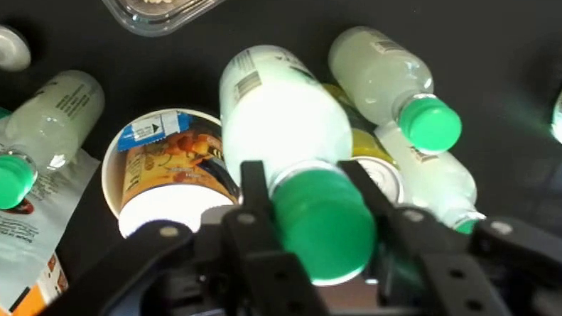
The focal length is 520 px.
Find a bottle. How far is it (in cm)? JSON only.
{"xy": [384, 79], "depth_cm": 30.3}
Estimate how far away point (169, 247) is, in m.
0.11
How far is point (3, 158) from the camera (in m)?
0.29
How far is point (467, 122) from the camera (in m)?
0.44
